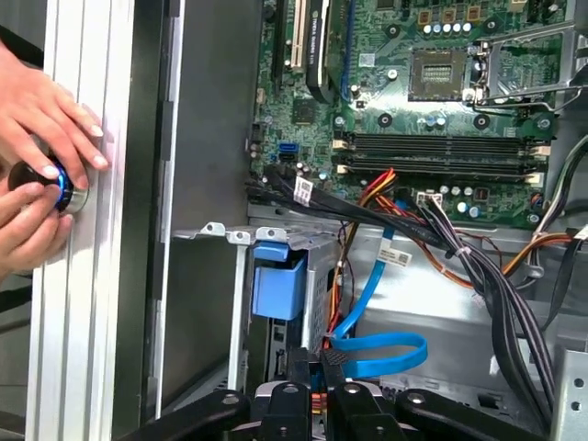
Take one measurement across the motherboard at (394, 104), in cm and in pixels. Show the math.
Actual size ≈ 24.3 cm
Edge pixels: (256, 94), (555, 116)
Size in pixels = √((555 − 256)² + (116 − 94)²) = 300 px
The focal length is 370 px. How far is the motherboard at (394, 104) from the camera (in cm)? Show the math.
Depth = focal length × actual size ÷ size in pixels = 370 × 24.3 ÷ 300 = 30.0 cm
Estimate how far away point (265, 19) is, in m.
0.336
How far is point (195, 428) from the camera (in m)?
0.093
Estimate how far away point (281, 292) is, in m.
0.191
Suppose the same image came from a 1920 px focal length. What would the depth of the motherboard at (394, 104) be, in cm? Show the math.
Depth = focal length × actual size ÷ size in pixels = 1920 × 24.3 ÷ 300 = 155.5 cm
